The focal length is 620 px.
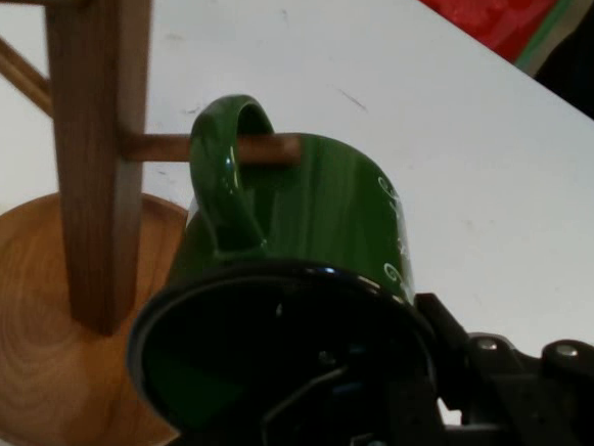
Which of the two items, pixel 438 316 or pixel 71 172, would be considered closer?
pixel 438 316

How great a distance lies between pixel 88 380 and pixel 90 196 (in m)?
0.12

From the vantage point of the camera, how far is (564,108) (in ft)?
1.84

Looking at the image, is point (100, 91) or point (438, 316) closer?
point (438, 316)

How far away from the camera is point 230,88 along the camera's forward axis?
0.46 meters

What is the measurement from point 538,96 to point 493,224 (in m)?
0.18

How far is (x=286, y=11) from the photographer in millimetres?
531

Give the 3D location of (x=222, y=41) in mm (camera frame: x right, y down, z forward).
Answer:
(-58, -142, 486)

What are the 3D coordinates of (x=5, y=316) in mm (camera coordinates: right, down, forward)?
(-142, 46, 305)

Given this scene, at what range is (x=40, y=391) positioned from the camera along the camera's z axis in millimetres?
290

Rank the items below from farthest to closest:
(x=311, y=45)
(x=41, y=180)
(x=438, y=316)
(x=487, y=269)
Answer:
(x=311, y=45) > (x=487, y=269) > (x=41, y=180) > (x=438, y=316)

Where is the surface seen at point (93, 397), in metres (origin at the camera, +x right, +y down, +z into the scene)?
(-0.096, 0.082, 0.295)

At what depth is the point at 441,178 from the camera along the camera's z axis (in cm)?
46.2

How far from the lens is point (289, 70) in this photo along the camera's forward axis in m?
0.49

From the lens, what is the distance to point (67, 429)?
0.933 feet

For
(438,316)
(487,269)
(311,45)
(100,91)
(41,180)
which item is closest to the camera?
(438,316)

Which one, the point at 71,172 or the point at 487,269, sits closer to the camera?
the point at 71,172

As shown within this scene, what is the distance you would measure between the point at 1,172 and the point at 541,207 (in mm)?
374

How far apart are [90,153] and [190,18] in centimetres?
32.4

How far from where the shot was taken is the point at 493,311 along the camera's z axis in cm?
40.1

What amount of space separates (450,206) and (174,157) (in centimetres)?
29.2

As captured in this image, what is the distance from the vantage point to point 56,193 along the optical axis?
0.35 metres

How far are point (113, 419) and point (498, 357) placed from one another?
21.6cm
